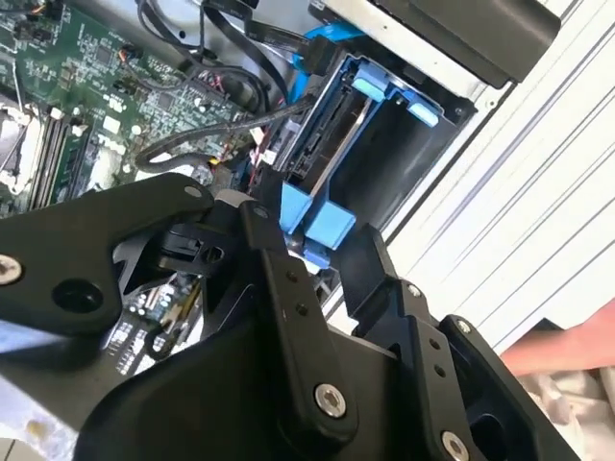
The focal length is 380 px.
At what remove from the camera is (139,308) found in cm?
43.9

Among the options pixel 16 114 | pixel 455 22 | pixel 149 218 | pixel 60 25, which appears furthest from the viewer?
pixel 16 114

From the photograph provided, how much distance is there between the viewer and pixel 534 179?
0.358 meters

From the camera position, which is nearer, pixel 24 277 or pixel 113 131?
pixel 24 277

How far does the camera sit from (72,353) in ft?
0.211

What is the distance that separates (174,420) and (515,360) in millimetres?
637

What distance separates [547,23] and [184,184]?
170 millimetres

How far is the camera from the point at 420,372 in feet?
0.281

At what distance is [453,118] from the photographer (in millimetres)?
197

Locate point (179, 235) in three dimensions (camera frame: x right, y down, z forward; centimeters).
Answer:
(-3.5, 0.2, 10.5)

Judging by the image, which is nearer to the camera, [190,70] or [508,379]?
[508,379]

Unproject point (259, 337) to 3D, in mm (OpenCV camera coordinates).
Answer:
(-10, 23, 82)

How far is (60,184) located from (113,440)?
0.374 meters

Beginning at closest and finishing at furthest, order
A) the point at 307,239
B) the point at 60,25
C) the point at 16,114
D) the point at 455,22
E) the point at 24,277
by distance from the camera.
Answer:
the point at 24,277
the point at 455,22
the point at 307,239
the point at 60,25
the point at 16,114

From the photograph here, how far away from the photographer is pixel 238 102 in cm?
33.9

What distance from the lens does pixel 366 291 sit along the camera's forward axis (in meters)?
0.131

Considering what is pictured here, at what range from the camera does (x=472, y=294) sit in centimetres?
42.7

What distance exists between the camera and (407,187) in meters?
0.223

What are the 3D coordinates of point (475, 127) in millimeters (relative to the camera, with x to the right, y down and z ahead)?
(83, -50, 186)

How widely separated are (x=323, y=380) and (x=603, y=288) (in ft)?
1.556

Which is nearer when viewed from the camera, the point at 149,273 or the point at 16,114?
the point at 149,273

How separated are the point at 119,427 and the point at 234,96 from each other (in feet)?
1.048

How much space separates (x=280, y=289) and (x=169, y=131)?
306mm
